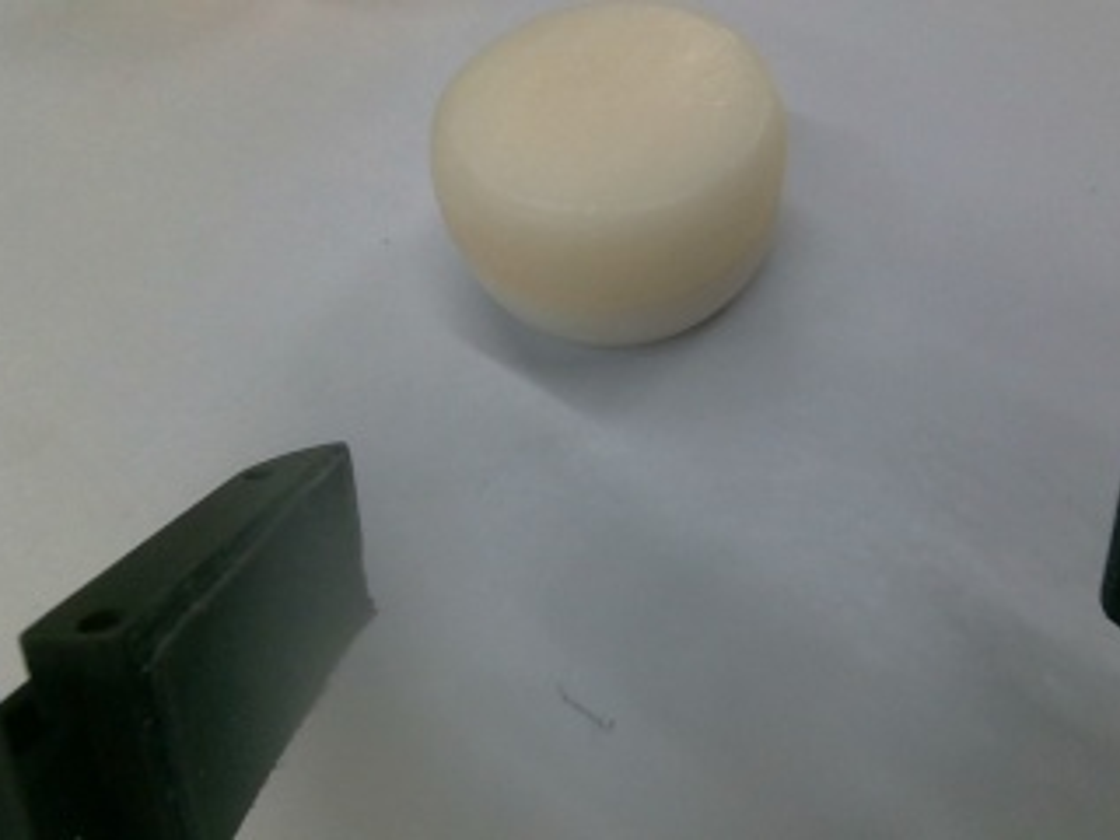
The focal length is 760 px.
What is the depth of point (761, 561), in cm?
12.9
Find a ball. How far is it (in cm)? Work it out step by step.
Pixel: (610, 166)
Edge pixels: (432, 173), (785, 173)
Size in the image = 785 − 432 = 353 px
True size ≈ 6.2 cm
Depth = focal length × true size ÷ size in the image = 760 × 6.2 ÷ 353 = 13.3 cm
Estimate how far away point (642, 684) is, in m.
0.121
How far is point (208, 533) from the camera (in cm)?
7.0
